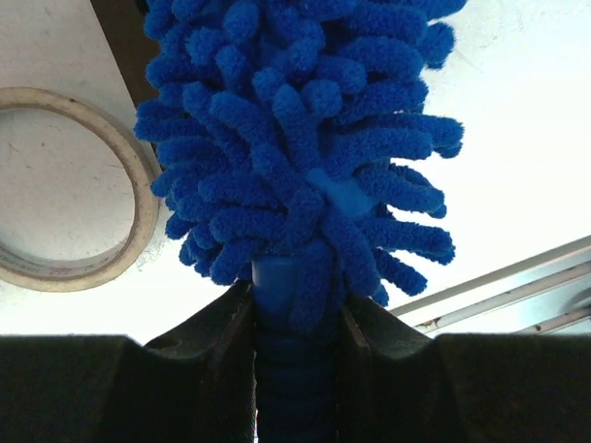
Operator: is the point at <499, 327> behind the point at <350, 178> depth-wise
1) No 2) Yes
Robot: 2
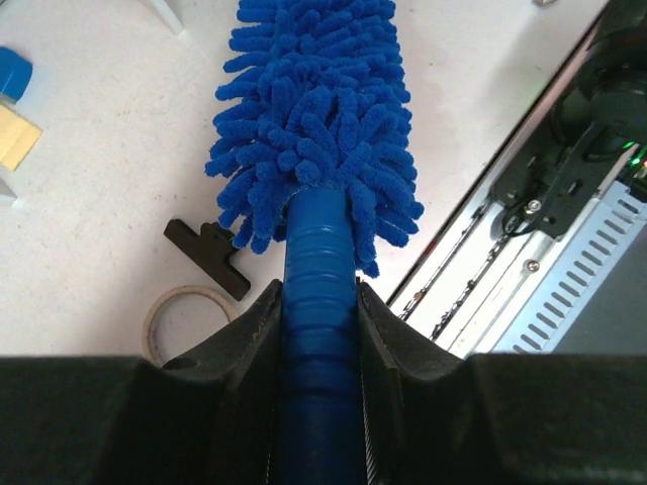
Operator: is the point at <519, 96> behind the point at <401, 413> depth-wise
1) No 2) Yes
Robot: 2
